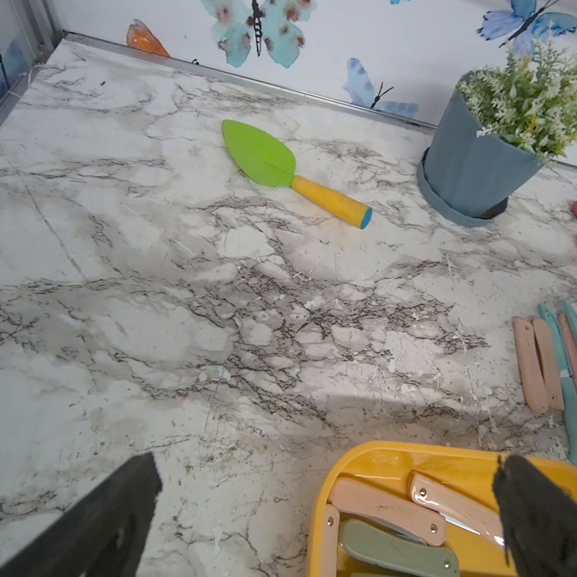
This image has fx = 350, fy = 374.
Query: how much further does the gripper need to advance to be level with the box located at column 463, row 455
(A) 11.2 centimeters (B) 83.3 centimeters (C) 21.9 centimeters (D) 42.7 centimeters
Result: (A)
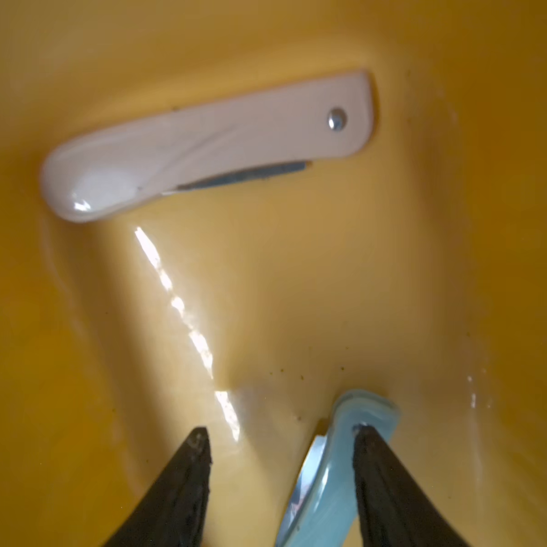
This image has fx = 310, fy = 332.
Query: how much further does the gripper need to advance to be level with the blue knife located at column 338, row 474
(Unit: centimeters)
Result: 0.8 centimeters.
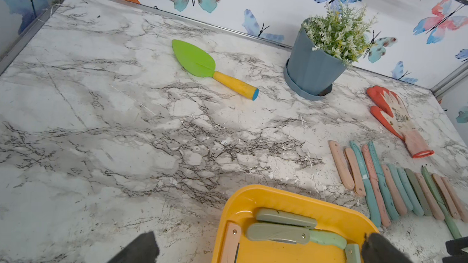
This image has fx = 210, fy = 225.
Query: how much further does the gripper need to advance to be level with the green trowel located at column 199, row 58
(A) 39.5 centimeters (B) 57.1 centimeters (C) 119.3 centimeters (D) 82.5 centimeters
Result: (A)
